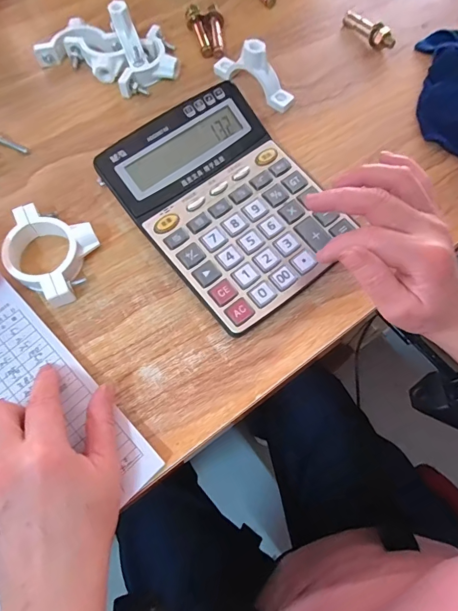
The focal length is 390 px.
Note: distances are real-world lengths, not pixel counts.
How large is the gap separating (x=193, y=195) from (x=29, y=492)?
227mm

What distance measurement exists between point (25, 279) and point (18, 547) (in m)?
0.176

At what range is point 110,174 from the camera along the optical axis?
29.6cm

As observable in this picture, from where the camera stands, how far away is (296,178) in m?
0.318

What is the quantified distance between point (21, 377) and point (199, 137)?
0.229 metres

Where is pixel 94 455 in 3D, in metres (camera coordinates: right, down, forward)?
(-0.080, 0.089, 0.227)

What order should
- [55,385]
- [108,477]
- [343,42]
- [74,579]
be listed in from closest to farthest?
[74,579]
[108,477]
[55,385]
[343,42]

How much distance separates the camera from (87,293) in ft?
0.989

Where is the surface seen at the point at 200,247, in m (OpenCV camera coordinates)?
(-0.022, -0.043, 0.293)

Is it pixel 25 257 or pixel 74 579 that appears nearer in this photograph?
pixel 74 579

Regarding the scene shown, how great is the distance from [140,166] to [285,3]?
309 millimetres

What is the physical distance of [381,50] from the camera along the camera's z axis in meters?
0.413

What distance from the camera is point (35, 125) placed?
1.235ft

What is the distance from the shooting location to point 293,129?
368 mm

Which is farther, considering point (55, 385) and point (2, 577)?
point (55, 385)

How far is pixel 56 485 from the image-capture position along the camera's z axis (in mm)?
203

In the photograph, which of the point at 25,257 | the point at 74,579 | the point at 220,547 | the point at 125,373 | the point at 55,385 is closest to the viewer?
the point at 74,579

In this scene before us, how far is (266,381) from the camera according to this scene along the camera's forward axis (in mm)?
274

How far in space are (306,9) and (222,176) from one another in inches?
11.18

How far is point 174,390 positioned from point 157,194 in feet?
0.495

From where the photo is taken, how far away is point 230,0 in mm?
450

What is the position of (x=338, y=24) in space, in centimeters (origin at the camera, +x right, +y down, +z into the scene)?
(12.2, -31.0, 43.3)

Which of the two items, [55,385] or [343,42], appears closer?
[55,385]
